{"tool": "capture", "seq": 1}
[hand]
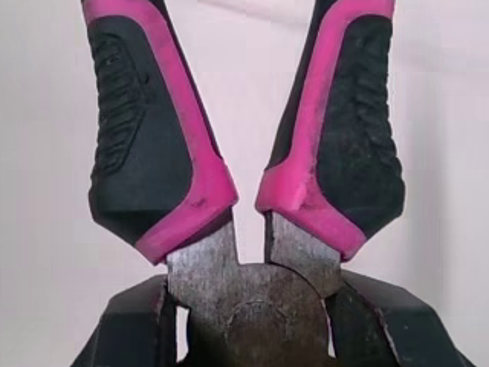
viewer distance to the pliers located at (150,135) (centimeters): 8.6
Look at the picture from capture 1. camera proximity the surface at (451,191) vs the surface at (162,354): surface at (162,354)
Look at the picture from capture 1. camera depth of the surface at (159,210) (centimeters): 8.5
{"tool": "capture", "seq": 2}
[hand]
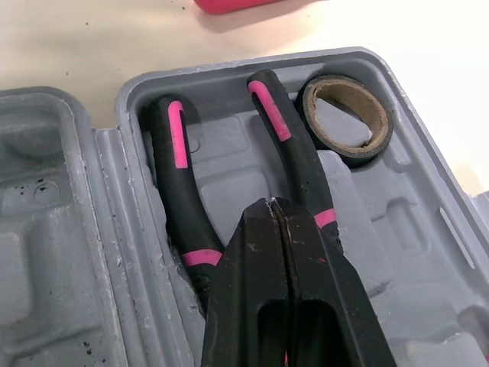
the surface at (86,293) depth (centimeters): 8.6
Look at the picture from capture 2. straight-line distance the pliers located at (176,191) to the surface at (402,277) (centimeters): 8.8
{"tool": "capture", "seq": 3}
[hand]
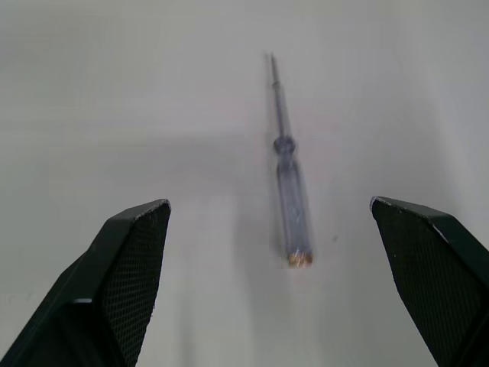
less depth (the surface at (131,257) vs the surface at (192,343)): surface at (131,257)
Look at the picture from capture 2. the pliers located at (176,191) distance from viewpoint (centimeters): 9.8
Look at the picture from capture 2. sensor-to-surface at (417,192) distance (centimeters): 12.5
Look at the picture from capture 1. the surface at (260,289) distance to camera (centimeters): 8.5
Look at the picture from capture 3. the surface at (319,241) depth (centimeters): 16.5
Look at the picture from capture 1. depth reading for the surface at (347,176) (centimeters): 8.8
